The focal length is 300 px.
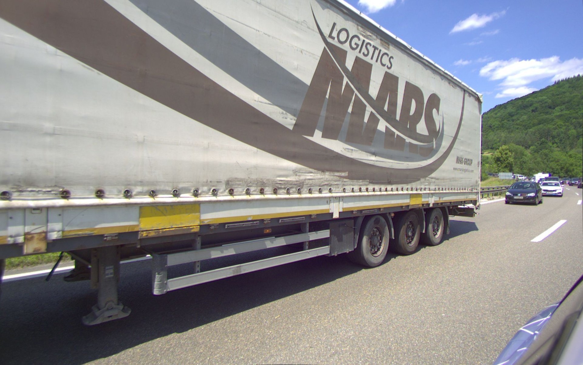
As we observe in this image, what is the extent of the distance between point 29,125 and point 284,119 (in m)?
2.39

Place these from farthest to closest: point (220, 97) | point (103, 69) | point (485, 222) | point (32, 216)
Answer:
point (485, 222) → point (220, 97) → point (103, 69) → point (32, 216)

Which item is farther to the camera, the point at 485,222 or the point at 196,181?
the point at 485,222

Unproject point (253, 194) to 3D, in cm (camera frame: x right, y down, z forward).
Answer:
(-37, 16, 334)

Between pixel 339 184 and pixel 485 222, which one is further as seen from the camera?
pixel 485 222

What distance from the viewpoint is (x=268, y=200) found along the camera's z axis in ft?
11.5

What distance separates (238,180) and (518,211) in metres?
15.6

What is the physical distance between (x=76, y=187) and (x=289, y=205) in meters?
2.20

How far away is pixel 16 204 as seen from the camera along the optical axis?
2.00 meters

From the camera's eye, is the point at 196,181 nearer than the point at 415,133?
Yes

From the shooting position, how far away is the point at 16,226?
2.04 m

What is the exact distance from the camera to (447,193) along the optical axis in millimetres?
7115

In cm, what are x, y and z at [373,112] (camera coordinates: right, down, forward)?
(142, -107, 500)

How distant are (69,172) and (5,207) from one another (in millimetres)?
411

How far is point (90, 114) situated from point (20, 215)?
82 centimetres

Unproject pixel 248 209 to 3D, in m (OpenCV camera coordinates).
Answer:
(-0.43, 0.32, 3.32)

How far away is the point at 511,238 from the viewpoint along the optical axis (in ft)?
25.1

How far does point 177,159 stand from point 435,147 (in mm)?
5802

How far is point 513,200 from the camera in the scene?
20.7 meters

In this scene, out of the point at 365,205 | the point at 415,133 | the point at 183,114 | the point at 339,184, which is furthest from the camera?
the point at 415,133

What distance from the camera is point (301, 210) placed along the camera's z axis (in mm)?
3857

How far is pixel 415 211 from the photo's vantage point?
615 centimetres

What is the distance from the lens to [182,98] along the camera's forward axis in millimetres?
2779
